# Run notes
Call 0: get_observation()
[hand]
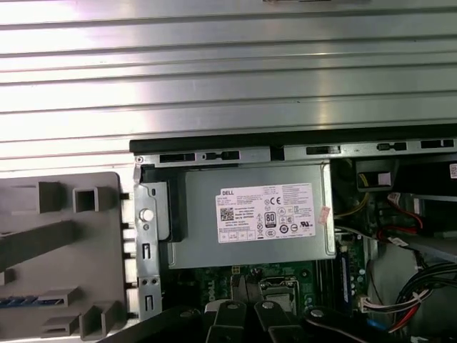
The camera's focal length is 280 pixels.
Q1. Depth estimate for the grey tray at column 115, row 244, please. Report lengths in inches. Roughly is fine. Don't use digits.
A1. Fifteen inches.

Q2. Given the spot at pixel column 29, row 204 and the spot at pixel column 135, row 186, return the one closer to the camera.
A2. The spot at pixel column 135, row 186.

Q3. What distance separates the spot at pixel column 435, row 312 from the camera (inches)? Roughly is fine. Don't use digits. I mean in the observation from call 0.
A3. Fifteen inches.

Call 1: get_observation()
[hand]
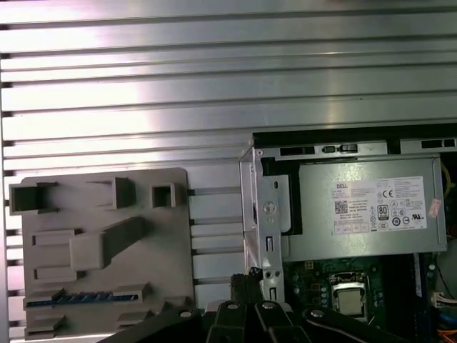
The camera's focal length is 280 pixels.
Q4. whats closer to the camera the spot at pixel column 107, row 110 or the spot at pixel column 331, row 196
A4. The spot at pixel column 331, row 196.

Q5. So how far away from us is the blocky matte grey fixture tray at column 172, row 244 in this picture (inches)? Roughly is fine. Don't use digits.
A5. Fifteen inches.

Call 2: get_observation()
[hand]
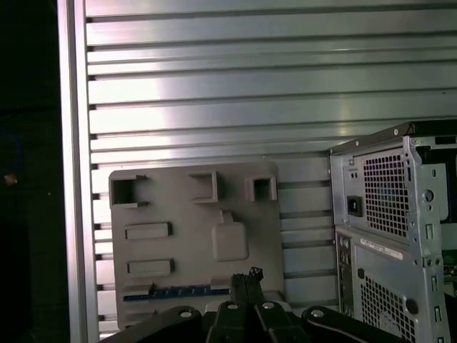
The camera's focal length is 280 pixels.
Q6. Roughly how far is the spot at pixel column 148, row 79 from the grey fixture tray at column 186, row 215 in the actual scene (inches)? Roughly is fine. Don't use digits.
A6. Seven inches.

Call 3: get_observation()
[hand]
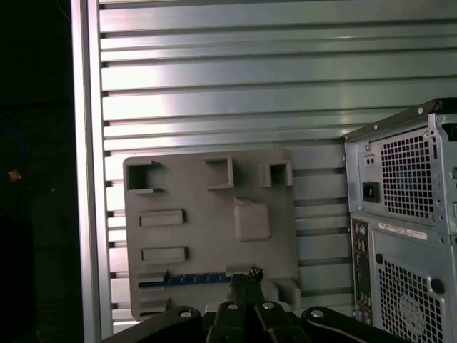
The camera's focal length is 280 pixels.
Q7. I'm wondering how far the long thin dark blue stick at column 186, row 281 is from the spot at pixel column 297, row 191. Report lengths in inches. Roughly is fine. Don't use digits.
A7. Seven inches.

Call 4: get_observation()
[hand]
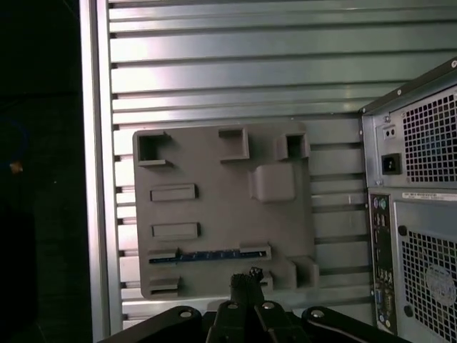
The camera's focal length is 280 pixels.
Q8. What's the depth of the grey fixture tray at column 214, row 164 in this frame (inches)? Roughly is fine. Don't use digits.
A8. Fourteen inches.

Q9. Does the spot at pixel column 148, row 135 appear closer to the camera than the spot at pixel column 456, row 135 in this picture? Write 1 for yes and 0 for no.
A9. 0

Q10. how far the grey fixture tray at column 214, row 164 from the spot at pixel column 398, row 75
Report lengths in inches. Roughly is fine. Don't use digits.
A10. Eleven inches.

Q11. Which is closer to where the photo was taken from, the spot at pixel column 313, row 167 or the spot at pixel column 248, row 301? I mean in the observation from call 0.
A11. The spot at pixel column 248, row 301.

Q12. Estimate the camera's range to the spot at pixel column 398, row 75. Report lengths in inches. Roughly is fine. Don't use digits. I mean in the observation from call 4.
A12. Fourteen inches.

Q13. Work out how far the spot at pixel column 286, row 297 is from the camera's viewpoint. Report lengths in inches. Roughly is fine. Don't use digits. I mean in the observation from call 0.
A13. Fourteen inches.

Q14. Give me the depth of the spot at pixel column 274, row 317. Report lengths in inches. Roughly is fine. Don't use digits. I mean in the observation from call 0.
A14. Four inches.

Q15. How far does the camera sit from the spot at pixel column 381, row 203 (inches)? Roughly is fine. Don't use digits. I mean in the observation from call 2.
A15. Eleven inches.

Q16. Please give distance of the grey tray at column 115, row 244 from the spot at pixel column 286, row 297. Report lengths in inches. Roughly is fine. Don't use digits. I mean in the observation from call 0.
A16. Nine inches.

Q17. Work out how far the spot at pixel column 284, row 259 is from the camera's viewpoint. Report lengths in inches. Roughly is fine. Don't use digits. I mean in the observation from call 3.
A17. Fourteen inches.

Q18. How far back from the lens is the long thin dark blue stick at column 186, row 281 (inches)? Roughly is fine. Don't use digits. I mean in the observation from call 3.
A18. Fourteen inches.

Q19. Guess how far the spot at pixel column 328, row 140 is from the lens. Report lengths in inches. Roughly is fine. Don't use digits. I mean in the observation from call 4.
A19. Fourteen inches.

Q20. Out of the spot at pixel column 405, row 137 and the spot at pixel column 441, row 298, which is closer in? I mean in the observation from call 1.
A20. The spot at pixel column 405, row 137.

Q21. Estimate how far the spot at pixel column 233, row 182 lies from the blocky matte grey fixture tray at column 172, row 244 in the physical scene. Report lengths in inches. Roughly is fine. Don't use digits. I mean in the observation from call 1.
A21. Four inches.

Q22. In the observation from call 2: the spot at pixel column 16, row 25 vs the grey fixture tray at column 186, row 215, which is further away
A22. The spot at pixel column 16, row 25.

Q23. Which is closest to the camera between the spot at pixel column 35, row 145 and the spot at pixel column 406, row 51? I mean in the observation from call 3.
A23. The spot at pixel column 406, row 51.

